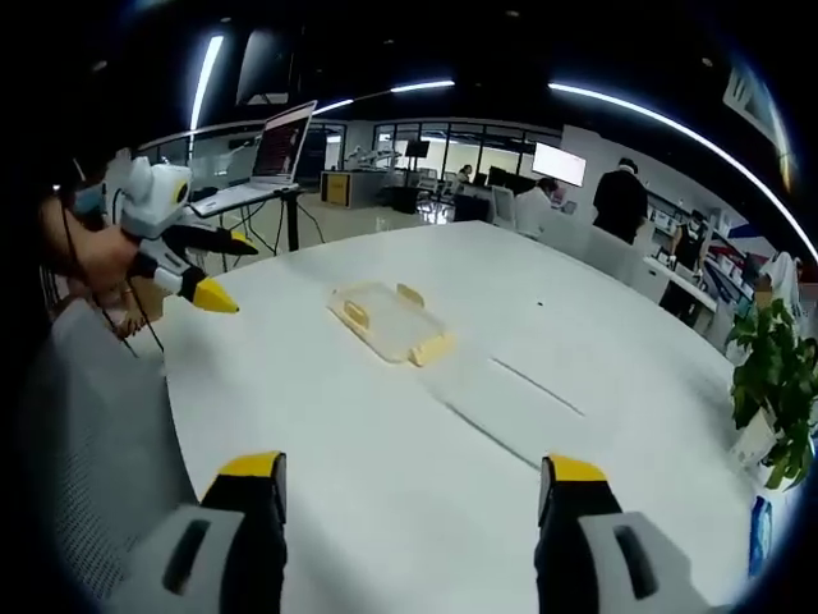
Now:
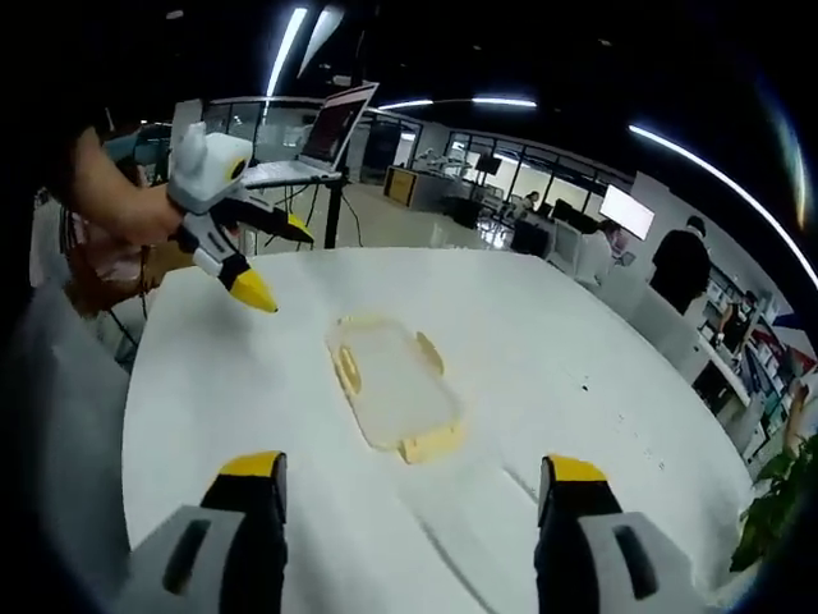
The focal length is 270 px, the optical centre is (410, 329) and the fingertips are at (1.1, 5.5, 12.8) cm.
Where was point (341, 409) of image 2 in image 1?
[357, 345]
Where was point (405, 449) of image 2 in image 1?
[415, 356]
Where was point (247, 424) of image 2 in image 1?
[292, 381]
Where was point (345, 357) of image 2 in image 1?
[351, 308]
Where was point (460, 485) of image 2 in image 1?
[463, 374]
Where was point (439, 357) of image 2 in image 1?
[419, 296]
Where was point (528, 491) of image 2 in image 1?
[517, 373]
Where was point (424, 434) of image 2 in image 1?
[424, 342]
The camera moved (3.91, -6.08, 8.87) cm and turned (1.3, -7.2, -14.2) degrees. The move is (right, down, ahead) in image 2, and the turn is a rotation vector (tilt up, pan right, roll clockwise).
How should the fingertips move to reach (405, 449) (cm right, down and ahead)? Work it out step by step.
Match in image 1: (415, 356)
Lens distortion: too large to triangulate
Estimated depth ~ 21.8 cm
Right of the camera ~ -0.4 cm
Down from the camera ~ 10.4 cm
From the fingertips = (right, down, depth) - fingertips = (-0.4, 10.4, 21.8) - (1.1, 5.5, 12.8) = (-1.5, 4.9, 9.0) cm
Between the fingers? no
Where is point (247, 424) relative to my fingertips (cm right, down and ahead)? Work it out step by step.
Match in image 1: (292, 381)
Lens distortion: too large to triangulate
Estimated depth ~ 20.3 cm
Right of the camera ~ -14.9 cm
Down from the camera ~ 8.6 cm
From the fingertips = (right, down, depth) - fingertips = (-14.9, 8.6, 20.3) - (1.1, 5.5, 12.8) = (-16.0, 3.1, 7.5) cm
Between the fingers? no
